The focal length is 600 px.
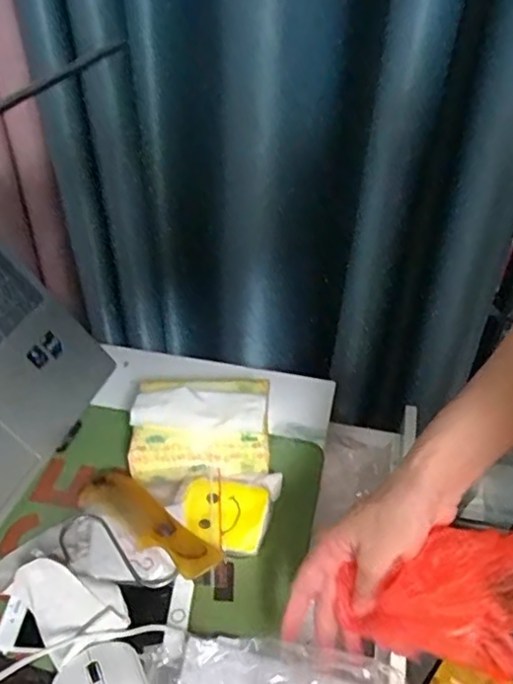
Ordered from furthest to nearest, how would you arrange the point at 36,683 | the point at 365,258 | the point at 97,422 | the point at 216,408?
the point at 365,258 → the point at 97,422 → the point at 216,408 → the point at 36,683

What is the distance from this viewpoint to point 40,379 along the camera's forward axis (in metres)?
0.59

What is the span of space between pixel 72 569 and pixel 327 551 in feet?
0.67

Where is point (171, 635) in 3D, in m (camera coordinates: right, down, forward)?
(-0.062, 0.216, 0.436)

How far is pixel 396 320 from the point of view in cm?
70.7

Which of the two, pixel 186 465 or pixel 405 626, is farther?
pixel 186 465

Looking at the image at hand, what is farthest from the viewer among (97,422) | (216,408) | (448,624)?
(97,422)

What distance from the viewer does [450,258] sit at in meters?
0.62

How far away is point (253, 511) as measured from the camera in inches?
19.59

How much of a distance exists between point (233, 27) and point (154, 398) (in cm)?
36.3

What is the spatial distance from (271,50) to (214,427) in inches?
14.38

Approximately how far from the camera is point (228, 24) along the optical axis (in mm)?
600

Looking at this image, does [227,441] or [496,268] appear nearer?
[227,441]

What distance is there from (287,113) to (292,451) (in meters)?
0.35

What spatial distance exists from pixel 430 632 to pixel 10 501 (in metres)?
0.36

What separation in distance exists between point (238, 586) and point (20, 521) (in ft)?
0.64

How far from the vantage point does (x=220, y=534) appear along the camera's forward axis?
0.49 metres

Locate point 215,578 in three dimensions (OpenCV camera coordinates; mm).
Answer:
(-32, 190, 473)

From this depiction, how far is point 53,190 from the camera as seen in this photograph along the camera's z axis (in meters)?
0.70

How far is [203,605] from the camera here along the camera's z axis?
0.46 metres

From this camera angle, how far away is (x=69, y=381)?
24.11 inches

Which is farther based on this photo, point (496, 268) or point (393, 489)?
point (496, 268)

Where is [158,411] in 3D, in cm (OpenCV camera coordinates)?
(-8.6, 6.2, 53.9)
